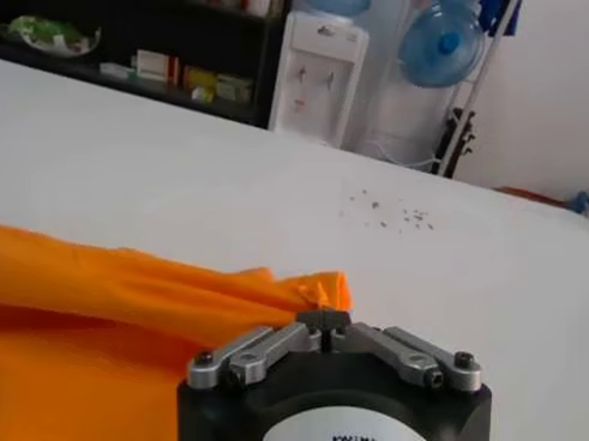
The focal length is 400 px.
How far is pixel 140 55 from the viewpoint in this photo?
5.693ft

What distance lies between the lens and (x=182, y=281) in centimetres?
28.7

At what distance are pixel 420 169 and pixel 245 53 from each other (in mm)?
954

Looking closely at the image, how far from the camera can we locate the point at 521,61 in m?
1.617

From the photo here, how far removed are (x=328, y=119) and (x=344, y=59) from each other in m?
0.235

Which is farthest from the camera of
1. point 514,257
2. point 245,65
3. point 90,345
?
point 245,65

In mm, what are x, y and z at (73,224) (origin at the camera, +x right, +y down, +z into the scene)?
(-192, 4, 347)

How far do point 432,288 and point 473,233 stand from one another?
149 millimetres

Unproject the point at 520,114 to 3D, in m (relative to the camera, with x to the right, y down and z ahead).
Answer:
(0.990, -0.465, 1.719)

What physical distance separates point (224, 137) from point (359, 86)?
4.356 feet

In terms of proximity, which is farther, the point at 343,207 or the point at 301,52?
the point at 301,52

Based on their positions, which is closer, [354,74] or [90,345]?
[90,345]

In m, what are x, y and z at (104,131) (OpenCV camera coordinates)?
(-0.240, -0.113, 0.507)

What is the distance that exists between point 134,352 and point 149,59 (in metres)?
1.762

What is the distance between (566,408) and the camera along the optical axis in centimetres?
28.6

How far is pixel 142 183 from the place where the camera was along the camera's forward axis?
0.423m

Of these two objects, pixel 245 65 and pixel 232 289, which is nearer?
pixel 232 289

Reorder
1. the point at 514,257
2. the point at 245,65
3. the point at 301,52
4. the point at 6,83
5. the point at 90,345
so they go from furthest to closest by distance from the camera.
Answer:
the point at 245,65 > the point at 301,52 > the point at 6,83 > the point at 514,257 > the point at 90,345

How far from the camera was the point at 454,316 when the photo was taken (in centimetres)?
34.6

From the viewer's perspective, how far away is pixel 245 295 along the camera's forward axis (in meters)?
0.293

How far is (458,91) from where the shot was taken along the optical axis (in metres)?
1.694

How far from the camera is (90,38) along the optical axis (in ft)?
5.945

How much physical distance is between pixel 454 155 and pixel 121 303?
1.749m
